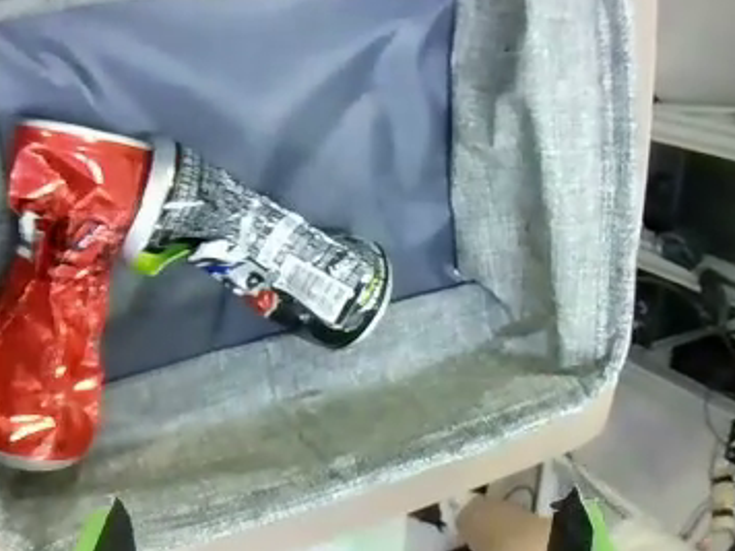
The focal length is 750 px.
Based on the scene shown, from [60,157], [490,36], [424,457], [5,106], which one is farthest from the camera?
[490,36]

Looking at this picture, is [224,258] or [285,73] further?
[285,73]

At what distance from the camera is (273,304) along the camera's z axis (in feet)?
1.001

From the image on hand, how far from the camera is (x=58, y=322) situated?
0.814 ft

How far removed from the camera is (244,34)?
0.956 feet

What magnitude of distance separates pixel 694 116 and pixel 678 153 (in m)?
0.108

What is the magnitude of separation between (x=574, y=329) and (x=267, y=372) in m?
0.147

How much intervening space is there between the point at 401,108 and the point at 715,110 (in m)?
1.557

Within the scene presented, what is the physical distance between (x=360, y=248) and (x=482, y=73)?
103mm

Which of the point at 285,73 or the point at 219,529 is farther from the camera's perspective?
the point at 285,73

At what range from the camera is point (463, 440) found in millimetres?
313

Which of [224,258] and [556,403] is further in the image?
[556,403]

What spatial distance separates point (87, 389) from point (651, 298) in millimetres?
1572

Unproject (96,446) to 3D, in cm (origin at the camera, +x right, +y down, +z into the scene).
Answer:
(-11.6, 7.3, 30.0)

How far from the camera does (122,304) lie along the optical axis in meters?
0.301

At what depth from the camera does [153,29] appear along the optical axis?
0.894 feet

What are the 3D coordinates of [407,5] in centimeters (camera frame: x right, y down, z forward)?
(2.0, -12.2, 32.4)

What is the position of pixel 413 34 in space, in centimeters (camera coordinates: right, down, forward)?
(2.2, -11.0, 33.1)

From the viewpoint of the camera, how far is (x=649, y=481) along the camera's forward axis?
2271 mm

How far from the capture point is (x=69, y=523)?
25.6 centimetres

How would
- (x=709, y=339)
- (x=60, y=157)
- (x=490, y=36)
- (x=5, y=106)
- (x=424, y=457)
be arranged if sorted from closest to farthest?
(x=60, y=157) → (x=5, y=106) → (x=424, y=457) → (x=490, y=36) → (x=709, y=339)

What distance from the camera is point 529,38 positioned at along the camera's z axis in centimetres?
30.1

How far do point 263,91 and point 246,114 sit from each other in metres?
0.012
